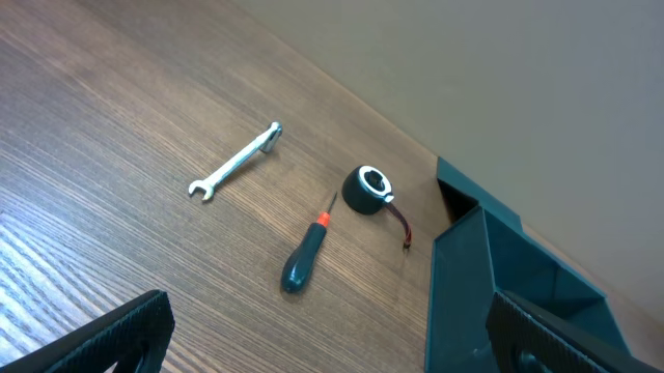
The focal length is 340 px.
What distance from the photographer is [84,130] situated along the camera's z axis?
27.0 cm

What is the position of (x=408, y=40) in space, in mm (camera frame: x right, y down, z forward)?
(124, -240, 549)

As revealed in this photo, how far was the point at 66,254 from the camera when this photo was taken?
0.21m

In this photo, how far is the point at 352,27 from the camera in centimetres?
56.4

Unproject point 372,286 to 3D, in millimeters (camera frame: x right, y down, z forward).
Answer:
(39, 96, 327)

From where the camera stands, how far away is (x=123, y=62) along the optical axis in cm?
34.7

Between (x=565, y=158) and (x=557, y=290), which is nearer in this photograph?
(x=557, y=290)

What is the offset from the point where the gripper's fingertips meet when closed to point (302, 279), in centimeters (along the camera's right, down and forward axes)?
(-2.3, 4.0, 17.4)

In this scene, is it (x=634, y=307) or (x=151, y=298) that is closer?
(x=151, y=298)

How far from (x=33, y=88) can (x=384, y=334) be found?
14.08 inches

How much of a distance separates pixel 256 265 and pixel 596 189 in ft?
1.99

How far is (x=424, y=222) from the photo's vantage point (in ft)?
1.48

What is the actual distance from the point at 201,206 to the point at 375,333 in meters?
0.18

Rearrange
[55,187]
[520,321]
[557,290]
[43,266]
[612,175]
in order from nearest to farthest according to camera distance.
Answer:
[520,321] → [43,266] → [55,187] → [557,290] → [612,175]

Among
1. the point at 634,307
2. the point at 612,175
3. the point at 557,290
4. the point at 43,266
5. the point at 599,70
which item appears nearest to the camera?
the point at 43,266

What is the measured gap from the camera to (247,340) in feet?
0.76

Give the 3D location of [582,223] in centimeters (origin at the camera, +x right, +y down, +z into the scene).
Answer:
(46.3, 6.7, 61.7)

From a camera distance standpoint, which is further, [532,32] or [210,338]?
[532,32]

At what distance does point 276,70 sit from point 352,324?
387 millimetres

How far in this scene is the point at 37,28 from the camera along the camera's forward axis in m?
0.32

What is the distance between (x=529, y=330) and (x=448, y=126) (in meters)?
0.57

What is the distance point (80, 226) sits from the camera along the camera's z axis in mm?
222

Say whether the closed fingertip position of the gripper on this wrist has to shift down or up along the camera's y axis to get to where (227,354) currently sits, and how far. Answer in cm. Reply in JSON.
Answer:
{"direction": "down", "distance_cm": 7.6}

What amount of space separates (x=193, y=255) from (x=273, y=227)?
78 mm

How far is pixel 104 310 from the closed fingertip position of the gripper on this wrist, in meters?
0.17

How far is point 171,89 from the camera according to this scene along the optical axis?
358 millimetres

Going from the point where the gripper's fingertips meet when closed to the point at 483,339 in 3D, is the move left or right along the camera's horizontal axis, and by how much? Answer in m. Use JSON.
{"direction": "right", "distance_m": 0.118}
